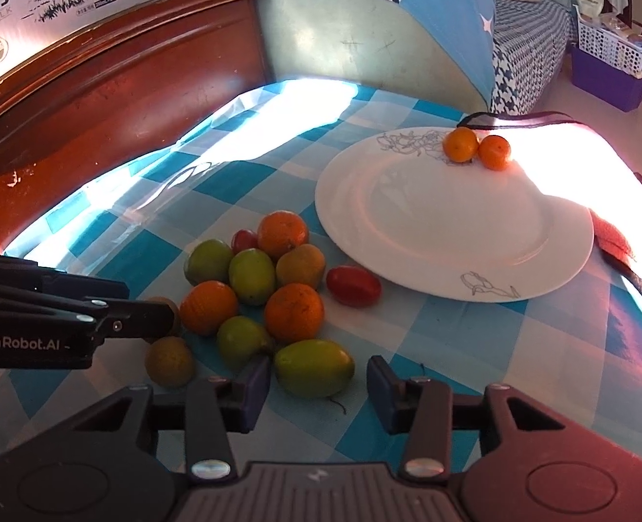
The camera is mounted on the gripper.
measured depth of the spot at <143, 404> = 0.073 m
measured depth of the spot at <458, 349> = 0.172 m
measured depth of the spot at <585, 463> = 0.046 m
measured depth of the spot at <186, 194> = 0.304 m
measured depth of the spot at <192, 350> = 0.191 m
